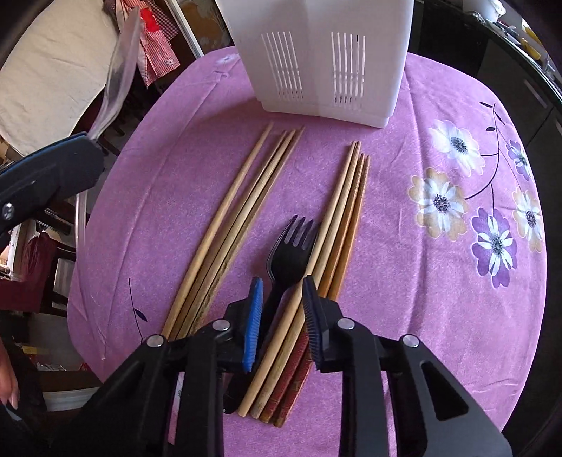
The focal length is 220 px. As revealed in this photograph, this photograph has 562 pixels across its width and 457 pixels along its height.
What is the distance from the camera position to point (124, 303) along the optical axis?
0.170 meters

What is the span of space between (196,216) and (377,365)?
17.5 cm

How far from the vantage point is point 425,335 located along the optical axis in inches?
4.50

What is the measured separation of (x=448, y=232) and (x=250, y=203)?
0.536 ft

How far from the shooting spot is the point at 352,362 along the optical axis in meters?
0.057

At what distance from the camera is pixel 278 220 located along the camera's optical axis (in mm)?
165

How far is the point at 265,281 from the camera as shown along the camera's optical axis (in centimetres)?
15.2

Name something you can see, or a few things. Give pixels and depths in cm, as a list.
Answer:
- black fork (293, 246): 15.1 cm

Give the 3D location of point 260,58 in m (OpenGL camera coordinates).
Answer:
(-0.015, 0.145, -0.138)

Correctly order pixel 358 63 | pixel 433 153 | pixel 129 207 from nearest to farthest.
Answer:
pixel 358 63, pixel 433 153, pixel 129 207

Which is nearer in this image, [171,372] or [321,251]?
[171,372]

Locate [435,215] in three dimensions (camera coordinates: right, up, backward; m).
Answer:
(0.124, 0.013, -0.140)

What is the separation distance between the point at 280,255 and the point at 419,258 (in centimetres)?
10.3

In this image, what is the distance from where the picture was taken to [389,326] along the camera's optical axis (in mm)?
124

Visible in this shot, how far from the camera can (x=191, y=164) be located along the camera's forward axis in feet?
0.672

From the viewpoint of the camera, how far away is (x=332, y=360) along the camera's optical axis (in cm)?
6.5

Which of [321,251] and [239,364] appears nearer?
[239,364]

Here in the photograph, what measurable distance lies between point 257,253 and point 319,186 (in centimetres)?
7.1
